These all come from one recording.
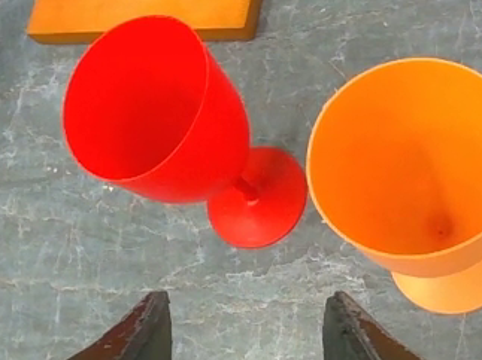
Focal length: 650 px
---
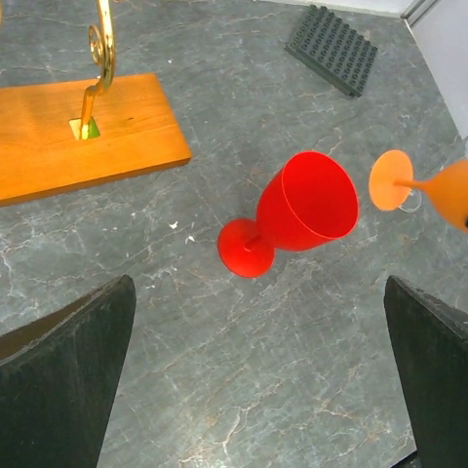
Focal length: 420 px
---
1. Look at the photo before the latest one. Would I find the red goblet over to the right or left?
left
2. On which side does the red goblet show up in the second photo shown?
right
